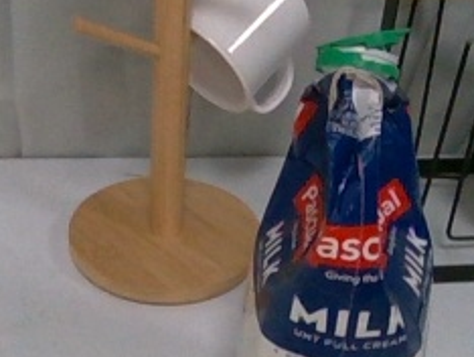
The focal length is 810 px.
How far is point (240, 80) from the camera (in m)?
0.466
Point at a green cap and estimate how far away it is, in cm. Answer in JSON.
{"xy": [369, 53], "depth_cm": 29.3}
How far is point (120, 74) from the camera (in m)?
0.573
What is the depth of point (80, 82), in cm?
57.3
